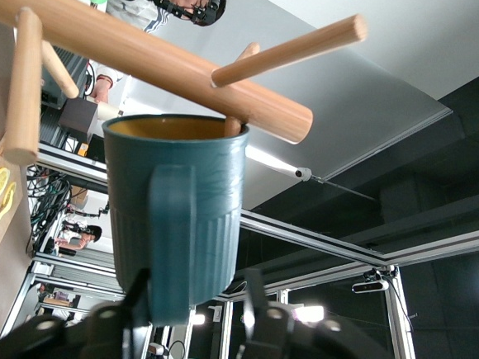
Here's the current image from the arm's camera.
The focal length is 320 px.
The cup located at (x=206, y=210) is at a depth of 14.7cm.
The cup located at (x=206, y=210) is approximately 6.3cm in width.
Measured in 3D, the distance from the peg located at (x=289, y=49) to the cup located at (x=206, y=210) is 7.9cm.
